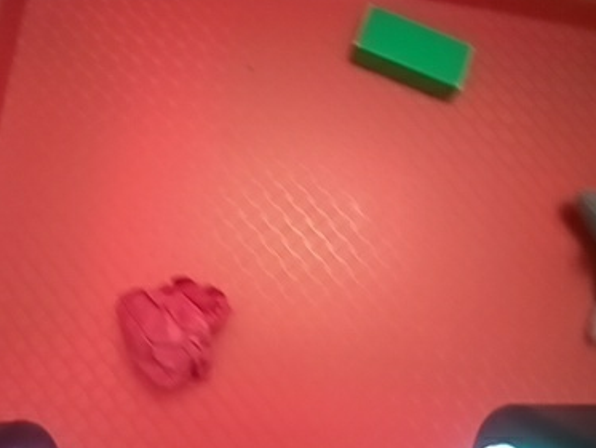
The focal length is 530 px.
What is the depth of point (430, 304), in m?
0.305
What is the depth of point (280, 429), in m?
0.290
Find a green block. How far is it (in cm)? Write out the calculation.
Position in the image: (395, 45)
Endpoints: (358, 31), (466, 76)
Span in pixels = √((466 - 358)² + (76 - 31)²) = 117 px
Physical span ≈ 7.1 cm
Distance = focal length · physical span / span in pixels = 530 · 7.1 / 117 = 32.2 cm
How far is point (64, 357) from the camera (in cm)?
29.0
